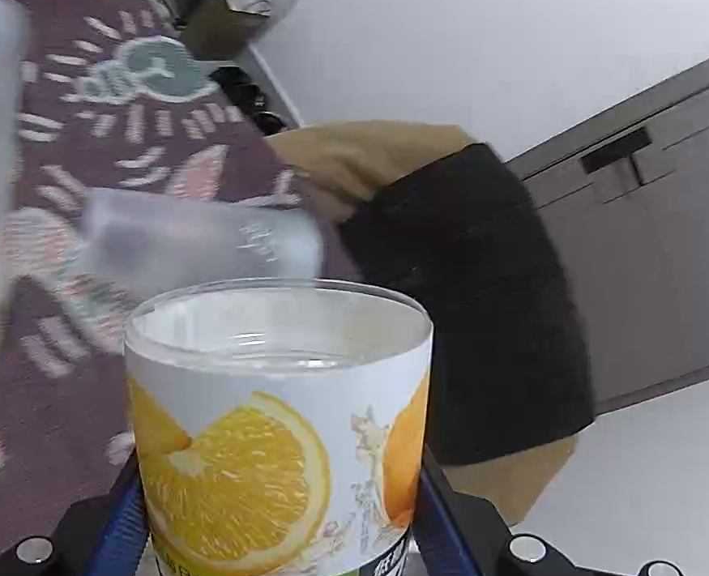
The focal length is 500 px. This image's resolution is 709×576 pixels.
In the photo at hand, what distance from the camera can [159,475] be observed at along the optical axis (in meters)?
0.08

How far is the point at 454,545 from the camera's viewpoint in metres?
0.08

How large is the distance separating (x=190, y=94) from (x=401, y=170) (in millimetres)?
219

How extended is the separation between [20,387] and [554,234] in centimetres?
150.1

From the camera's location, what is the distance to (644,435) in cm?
129.4

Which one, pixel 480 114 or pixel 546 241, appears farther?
pixel 480 114

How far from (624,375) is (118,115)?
162.8cm

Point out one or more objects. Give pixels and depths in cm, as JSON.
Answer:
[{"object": "orange-label cup", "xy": [279, 499], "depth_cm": 7.7}]

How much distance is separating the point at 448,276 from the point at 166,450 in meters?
0.43

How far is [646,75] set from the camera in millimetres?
1163

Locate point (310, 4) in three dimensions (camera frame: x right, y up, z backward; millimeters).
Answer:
(-119, 1014, -1568)

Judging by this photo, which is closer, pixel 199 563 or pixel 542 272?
pixel 199 563

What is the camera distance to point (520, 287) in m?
0.49

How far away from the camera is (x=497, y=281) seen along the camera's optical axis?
489 mm

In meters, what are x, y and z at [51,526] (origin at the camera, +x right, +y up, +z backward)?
(-0.160, -0.128, -0.209)

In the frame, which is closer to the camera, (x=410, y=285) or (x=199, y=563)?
(x=199, y=563)

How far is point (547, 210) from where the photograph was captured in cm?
145.2

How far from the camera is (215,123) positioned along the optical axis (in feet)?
1.29
